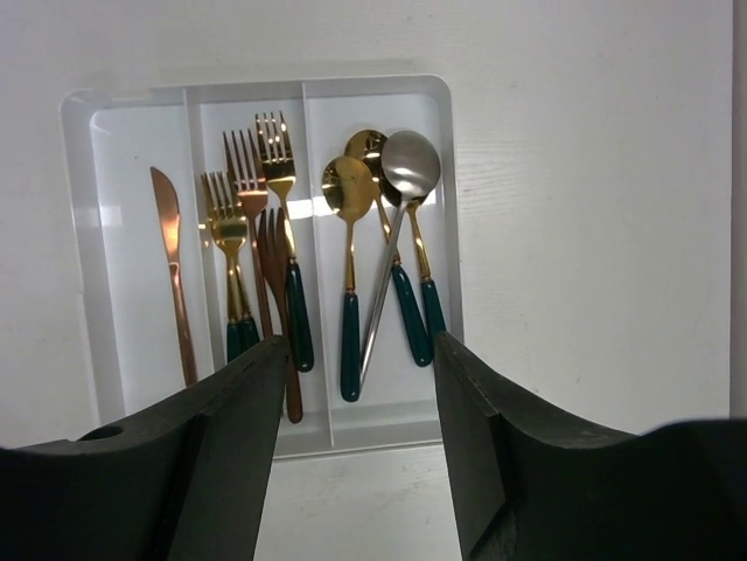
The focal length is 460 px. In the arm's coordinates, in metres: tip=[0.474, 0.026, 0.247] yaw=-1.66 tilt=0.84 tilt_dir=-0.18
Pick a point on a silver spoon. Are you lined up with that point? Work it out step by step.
Silver spoon: pixel (411, 164)
Spot straight below the gripper: (344, 299)
Error right in the image: about 0.049 m
Error up in the image: about 0.099 m
Image right, in the arm's axes = (cos(yaw), sin(yaw)) = (cos(-1.66), sin(-1.66)) = (-0.089, -0.996)
Image up, in the arm's axes = (-sin(yaw), cos(yaw)) = (0.996, -0.089)
Move = error right * image right + error up * image up = 0.049 * (-0.089, -0.996) + 0.099 * (0.996, -0.089) = (0.094, -0.058) m
New position = tip + move = (0.474, 0.026) + (0.094, -0.058) = (0.568, -0.032) m
Distance to move = sqrt(0.094^2 + (-0.058)^2) = 0.110 m
Lined up (within 0.02 m)? 0.110 >= 0.02, so no
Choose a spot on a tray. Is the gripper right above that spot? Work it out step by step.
Tray: pixel (167, 129)
Spot straight below the gripper: (344, 299)
Error right in the image: about -0.128 m
Error up in the image: about 0.127 m
Image right, in the arm's axes = (cos(yaw), sin(yaw)) = (cos(-1.66), sin(-1.66)) = (-0.089, -0.996)
Image up, in the arm's axes = (-sin(yaw), cos(yaw)) = (0.996, -0.089)
Move = error right * image right + error up * image up = -0.128 * (-0.089, -0.996) + 0.127 * (0.996, -0.089) = (0.138, 0.116) m
New position = tip + move = (0.474, 0.026) + (0.138, 0.116) = (0.612, 0.142) m
Distance to move = sqrt(0.138^2 + 0.116^2) = 0.180 m
Lined up (within 0.02 m)? 0.180 >= 0.02, so no
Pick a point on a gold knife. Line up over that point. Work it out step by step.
Gold knife: pixel (165, 192)
Spot straight below the gripper: (344, 299)
Error right in the image: about -0.131 m
Error up in the image: about 0.082 m
Image right, in the arm's axes = (cos(yaw), sin(yaw)) = (cos(-1.66), sin(-1.66)) = (-0.089, -0.996)
Image up, in the arm's axes = (-sin(yaw), cos(yaw)) = (0.996, -0.089)
Move = error right * image right + error up * image up = -0.131 * (-0.089, -0.996) + 0.082 * (0.996, -0.089) = (0.093, 0.123) m
New position = tip + move = (0.474, 0.026) + (0.093, 0.123) = (0.567, 0.149) m
Distance to move = sqrt(0.093^2 + 0.123^2) = 0.154 m
Already lined up (within 0.02 m)? 0.154 >= 0.02, so no
